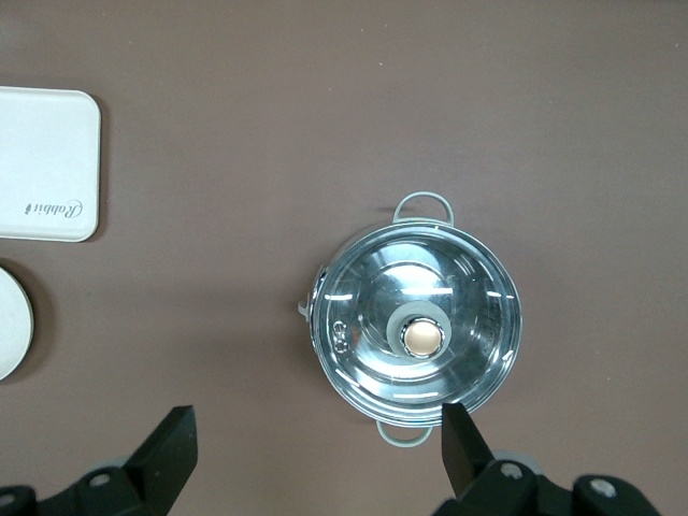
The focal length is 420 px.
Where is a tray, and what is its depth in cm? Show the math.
Location: (48, 163)
Endpoints: (51, 89), (51, 240)
Size in the image = 240 - 89 = 151 px
Real size ~ 22.1 cm
Distance from the camera = focal length * real size / size in the image = 420 * 22.1 / 151 = 61.5 cm
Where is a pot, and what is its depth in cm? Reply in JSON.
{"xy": [418, 328], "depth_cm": 43.3}
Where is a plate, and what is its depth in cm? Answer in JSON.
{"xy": [12, 324], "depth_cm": 62.1}
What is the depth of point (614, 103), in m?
0.59
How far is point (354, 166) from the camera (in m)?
0.60
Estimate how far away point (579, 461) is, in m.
0.62
